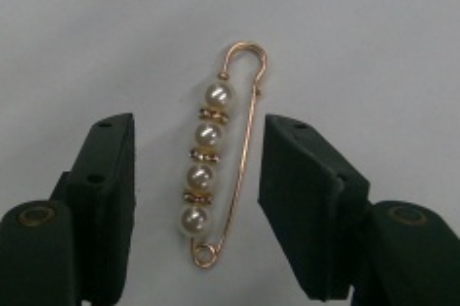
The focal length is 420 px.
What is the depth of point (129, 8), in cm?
15.1
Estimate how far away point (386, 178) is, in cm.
13.9
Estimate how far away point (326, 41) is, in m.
0.144
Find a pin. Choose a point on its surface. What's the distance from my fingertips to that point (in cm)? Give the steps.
Where the fingertips would meet: pixel (209, 154), depth: about 11.2 cm
Pin: pixel (201, 174), depth: about 13.6 cm
Forward = object depth - fingertip depth = 13.6 - 11.2 = 2.4 cm
Right of the fingertips: about 0.0 cm
Down from the fingertips: about 0.7 cm
Distance = sqrt(forward^2 + right^2 + down^2) = sqrt(2.4^2 + 0.0^2 + 0.7^2) = 2.5 cm
